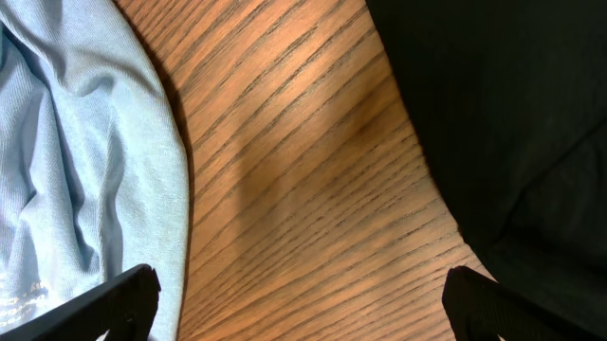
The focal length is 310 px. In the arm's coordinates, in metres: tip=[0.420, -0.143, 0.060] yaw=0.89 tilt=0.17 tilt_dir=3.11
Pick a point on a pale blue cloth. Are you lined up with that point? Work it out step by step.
Pale blue cloth: at (93, 170)
Spot straight below the gripper: (314, 200)
Gap right in the image ≈ -0.123 m
Gap up in the image ≈ 0.011 m
Image right, in the arm's axes = (cos(yaw), sin(yaw)) = (cos(0.89), sin(0.89)) = (0.629, 0.777)
Image up, in the arm's axes = (-sin(yaw), cos(yaw)) = (-0.777, 0.629)
Move = gap right × image right + gap up × image up = -0.123 × (0.629, 0.777) + 0.011 × (-0.777, 0.629) = (-0.086, -0.089) m
New position = tip + move = (0.420, -0.143) + (-0.086, -0.089) = (0.334, -0.232) m
Distance to move = √((-0.086)² + (-0.089)²) = 0.124 m
Lined up (within 0.02 m)? 0.124 ≥ 0.02, so no
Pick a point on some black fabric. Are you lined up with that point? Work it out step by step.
Black fabric: at (498, 61)
Spot straight below the gripper: (314, 200)
Gap right in the image ≈ 0.075 m
Gap up in the image ≈ 0.067 m
Image right, in the arm's axes = (cos(yaw), sin(yaw)) = (cos(0.89), sin(0.89)) = (0.629, 0.777)
Image up, in the arm's axes = (-sin(yaw), cos(yaw)) = (-0.777, 0.629)
Move = gap right × image right + gap up × image up = 0.075 × (0.629, 0.777) + 0.067 × (-0.777, 0.629) = (-0.005, 0.100) m
New position = tip + move = (0.420, -0.143) + (-0.005, 0.100) = (0.415, -0.043) m
Distance to move = √((-0.005)² + 0.100²) = 0.100 m
Lined up (within 0.02 m)? 0.100 ≥ 0.02, so no
